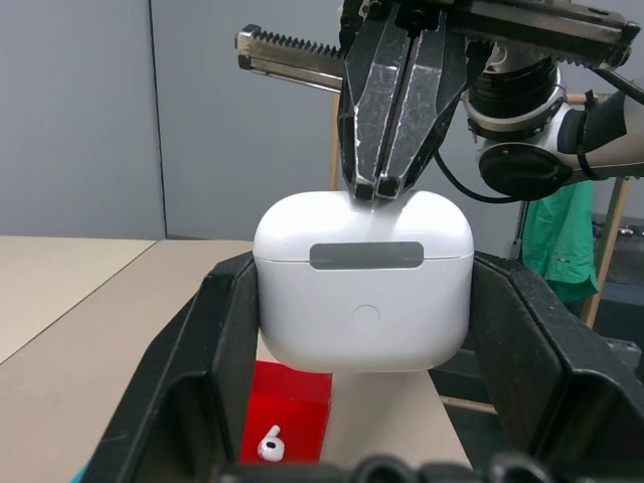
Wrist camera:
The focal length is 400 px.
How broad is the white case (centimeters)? 5 cm
